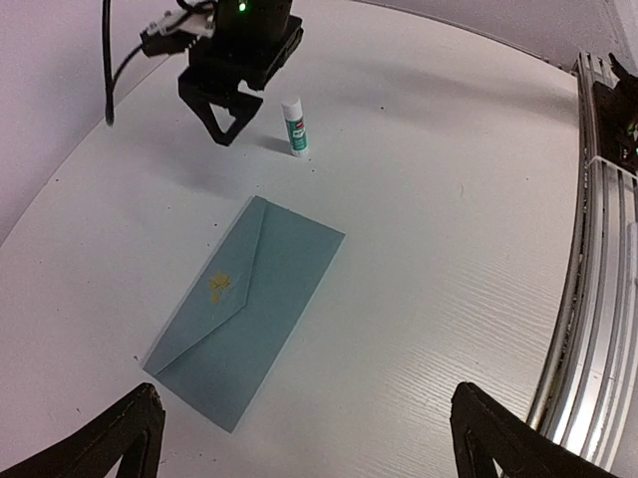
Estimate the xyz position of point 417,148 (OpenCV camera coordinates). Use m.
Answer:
(0.129, -0.101, 0.385)

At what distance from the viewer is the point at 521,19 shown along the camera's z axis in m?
0.470

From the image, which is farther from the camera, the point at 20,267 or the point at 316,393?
the point at 20,267

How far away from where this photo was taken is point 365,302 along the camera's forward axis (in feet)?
1.008

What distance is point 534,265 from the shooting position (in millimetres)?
303

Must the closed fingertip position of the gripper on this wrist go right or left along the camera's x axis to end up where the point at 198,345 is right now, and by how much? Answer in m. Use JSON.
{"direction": "left", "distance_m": 0.105}

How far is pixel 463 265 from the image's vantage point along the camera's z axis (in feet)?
1.026

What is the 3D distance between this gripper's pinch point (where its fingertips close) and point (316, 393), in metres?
0.199

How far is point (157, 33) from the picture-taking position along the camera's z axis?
0.796ft

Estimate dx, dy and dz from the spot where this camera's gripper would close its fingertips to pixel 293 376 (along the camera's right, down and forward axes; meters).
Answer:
(-0.014, 0.074, 0.188)

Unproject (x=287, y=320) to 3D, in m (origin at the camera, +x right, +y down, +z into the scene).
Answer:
(-0.020, 0.080, 0.305)

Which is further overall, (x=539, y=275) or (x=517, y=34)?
(x=517, y=34)

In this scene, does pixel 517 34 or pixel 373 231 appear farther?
pixel 517 34

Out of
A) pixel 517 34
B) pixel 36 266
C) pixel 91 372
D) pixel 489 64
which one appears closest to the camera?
pixel 91 372

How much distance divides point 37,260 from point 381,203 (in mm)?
463

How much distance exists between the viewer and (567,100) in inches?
16.27

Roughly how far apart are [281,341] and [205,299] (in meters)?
0.088

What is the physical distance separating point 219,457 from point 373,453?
0.443ft

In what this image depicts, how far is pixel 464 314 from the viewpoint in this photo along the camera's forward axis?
0.955 ft

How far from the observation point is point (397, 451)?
241 mm

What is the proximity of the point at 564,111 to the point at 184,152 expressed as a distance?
0.570 meters

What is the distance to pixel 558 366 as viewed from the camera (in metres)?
0.252

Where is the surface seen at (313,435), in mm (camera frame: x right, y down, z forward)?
(3, 173, 255)

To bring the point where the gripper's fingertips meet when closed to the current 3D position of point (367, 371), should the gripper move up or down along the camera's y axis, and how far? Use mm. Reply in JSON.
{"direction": "down", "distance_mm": 69}

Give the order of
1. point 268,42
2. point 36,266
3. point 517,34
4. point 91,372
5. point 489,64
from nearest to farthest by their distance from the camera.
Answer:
point 268,42 < point 91,372 < point 36,266 < point 489,64 < point 517,34

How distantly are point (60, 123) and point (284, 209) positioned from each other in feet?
1.400

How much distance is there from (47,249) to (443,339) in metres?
0.500
